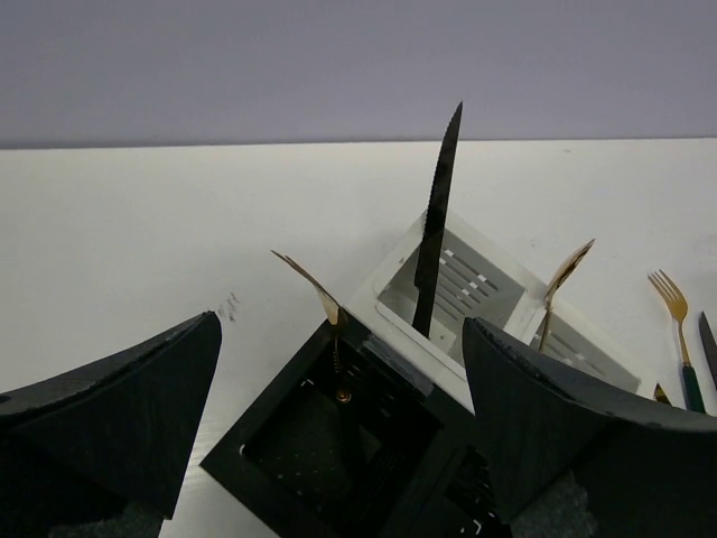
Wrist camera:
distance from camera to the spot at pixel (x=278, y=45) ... 345 millimeters
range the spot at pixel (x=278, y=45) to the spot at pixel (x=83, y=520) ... 349 millimeters
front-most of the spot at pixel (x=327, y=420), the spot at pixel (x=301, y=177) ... The spot at pixel (x=327, y=420)
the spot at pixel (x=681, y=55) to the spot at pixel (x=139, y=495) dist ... 616 millimeters
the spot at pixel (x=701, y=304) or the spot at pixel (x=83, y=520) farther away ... The spot at pixel (x=701, y=304)
